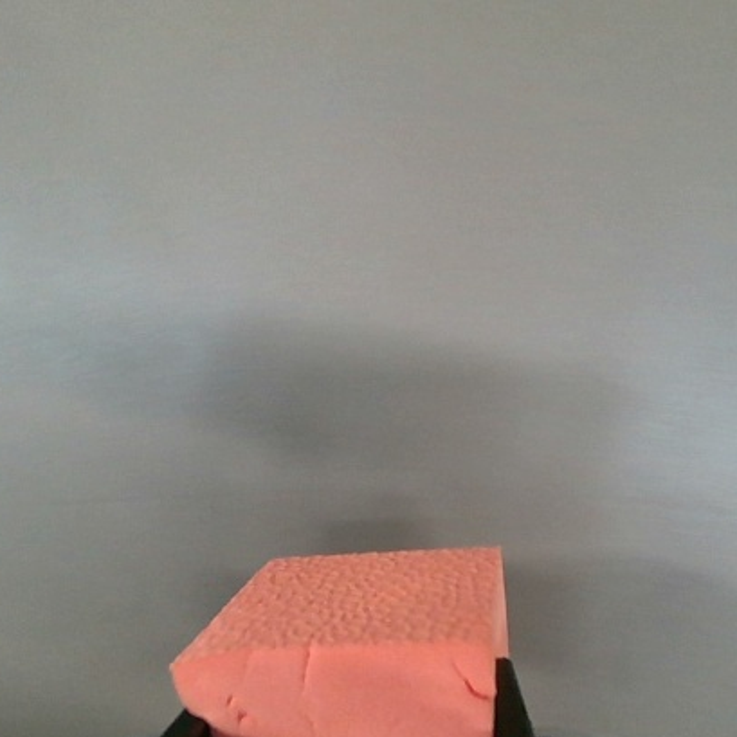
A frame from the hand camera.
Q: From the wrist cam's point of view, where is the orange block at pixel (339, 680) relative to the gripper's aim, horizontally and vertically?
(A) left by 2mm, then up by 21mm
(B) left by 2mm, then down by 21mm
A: A
